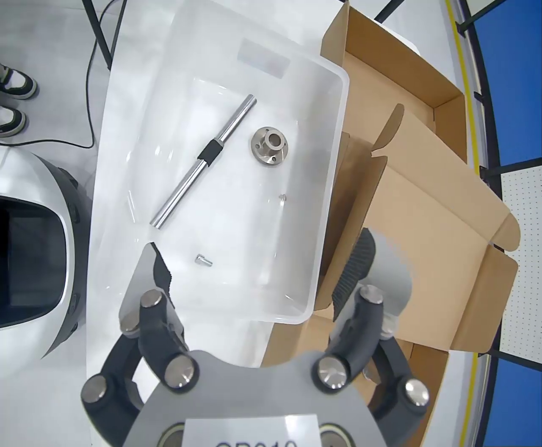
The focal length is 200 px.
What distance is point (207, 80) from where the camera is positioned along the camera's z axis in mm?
279

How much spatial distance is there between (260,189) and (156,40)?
249 millimetres

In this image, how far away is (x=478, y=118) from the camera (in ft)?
5.202

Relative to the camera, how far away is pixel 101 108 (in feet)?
2.665

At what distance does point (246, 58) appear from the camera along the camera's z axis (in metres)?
0.247

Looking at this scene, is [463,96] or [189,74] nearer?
[189,74]

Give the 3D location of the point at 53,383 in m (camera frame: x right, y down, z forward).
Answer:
(-0.764, 0.605, 0.647)

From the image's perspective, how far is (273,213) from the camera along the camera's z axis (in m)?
0.297

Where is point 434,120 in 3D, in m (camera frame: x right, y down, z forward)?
(0.381, -0.216, 0.429)

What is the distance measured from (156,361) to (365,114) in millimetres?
447

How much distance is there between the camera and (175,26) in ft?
0.676

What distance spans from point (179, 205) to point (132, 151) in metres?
0.086

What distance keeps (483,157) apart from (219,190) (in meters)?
2.304

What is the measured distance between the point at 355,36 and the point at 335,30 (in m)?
0.069

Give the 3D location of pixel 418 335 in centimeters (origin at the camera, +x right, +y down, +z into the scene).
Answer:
(23.5, 18.1, 29.3)

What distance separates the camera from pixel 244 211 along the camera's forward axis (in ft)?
0.939

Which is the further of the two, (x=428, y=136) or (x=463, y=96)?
(x=463, y=96)

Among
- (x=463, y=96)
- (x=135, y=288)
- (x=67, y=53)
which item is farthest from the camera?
(x=67, y=53)

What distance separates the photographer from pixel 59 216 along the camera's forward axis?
466 mm

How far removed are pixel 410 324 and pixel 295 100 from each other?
0.370 metres

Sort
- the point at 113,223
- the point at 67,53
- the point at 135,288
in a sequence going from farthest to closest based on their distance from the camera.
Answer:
1. the point at 67,53
2. the point at 113,223
3. the point at 135,288

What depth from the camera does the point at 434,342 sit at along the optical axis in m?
0.304

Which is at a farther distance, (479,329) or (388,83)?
(388,83)
